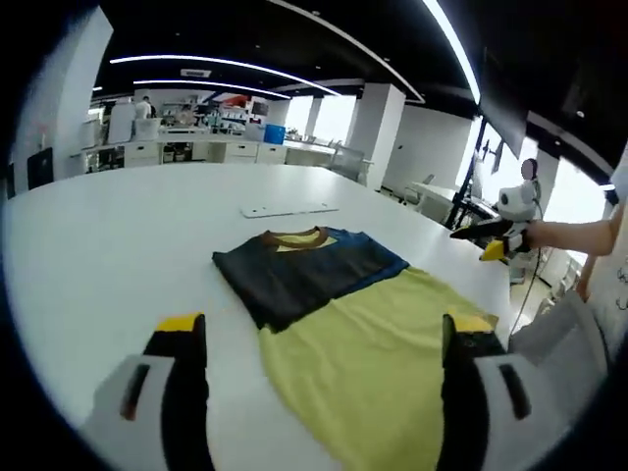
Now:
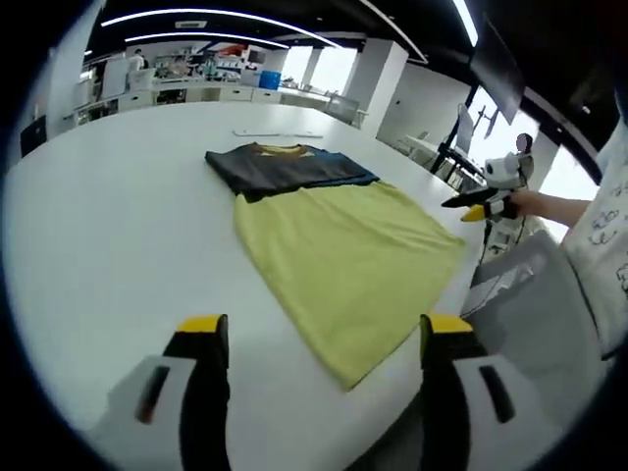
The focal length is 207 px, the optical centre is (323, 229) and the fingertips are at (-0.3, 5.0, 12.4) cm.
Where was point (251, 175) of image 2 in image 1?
[274, 294]
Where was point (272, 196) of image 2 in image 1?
[300, 320]
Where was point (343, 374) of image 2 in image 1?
out of view
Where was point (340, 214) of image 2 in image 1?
[376, 328]
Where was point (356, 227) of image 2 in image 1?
[394, 342]
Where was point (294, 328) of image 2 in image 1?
out of view
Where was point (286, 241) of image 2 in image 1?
[324, 382]
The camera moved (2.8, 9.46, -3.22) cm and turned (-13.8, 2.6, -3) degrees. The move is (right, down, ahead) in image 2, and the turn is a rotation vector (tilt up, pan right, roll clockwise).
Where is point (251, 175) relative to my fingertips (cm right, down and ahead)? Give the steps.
Same point in image 1: (274, 294)
Lens distortion: too large to triangulate
Depth by eye ≈ 29.6 cm
Right of the camera ≈ -10.9 cm
Down from the camera ≈ -8.3 cm
Offset = (right, down, depth) − fingertips = (-10.9, -8.3, 29.6) − (-0.3, 5.0, 12.4) = (-10.6, -13.3, 17.2) cm
If I closed now, would that point be between the fingertips? no
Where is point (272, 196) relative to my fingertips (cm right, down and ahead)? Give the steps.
Same point in image 1: (300, 320)
Lens distortion: too large to triangulate
Depth by eye ≈ 28.0 cm
Right of the camera ≈ -7.1 cm
Down from the camera ≈ -4.5 cm
Offset = (right, down, depth) − fingertips = (-7.1, -4.5, 28.0) − (-0.3, 5.0, 12.4) = (-6.8, -9.5, 15.6) cm
If I closed now, would that point be between the fingertips? no
